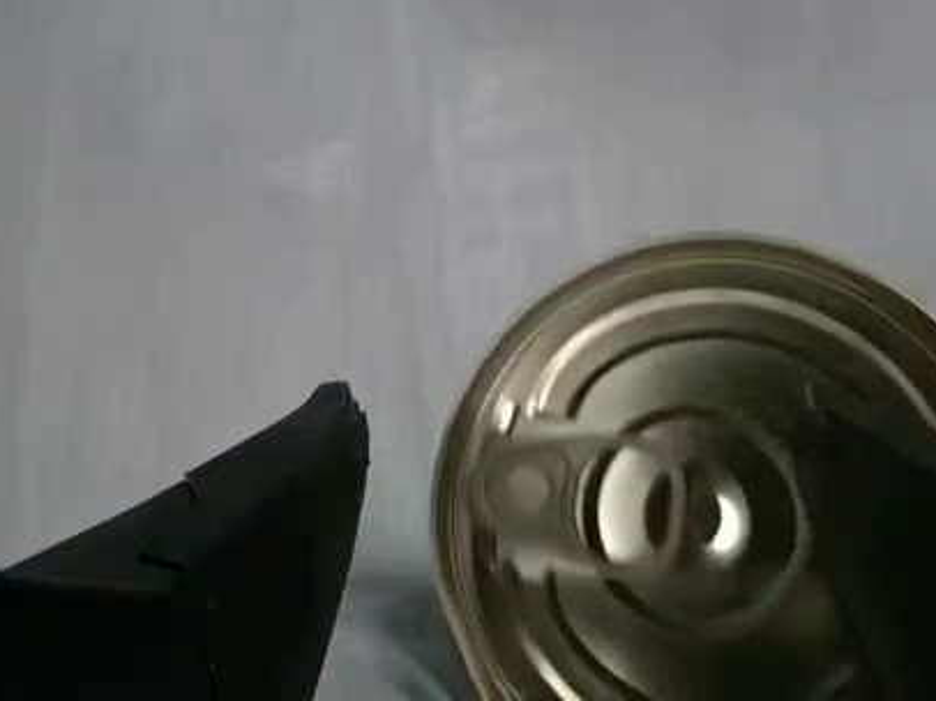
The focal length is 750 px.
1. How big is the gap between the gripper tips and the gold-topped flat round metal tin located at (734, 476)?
Estimated at 24 mm.
